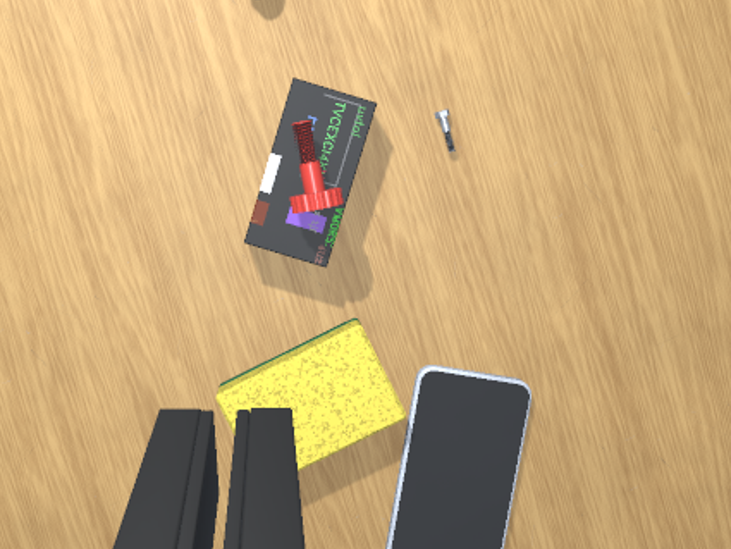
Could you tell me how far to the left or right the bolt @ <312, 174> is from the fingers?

2.4 centimeters right.

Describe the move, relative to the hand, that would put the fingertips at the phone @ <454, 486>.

11.5 centimeters right, then 24.5 centimeters down, then 24.5 centimeters forward.

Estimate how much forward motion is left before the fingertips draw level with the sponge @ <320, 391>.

25.1 centimeters.

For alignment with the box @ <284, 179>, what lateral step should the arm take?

0.9 centimeters right.

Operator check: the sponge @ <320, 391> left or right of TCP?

Right.

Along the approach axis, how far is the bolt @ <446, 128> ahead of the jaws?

32.1 centimeters.

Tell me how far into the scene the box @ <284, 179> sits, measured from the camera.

39.7 centimeters.

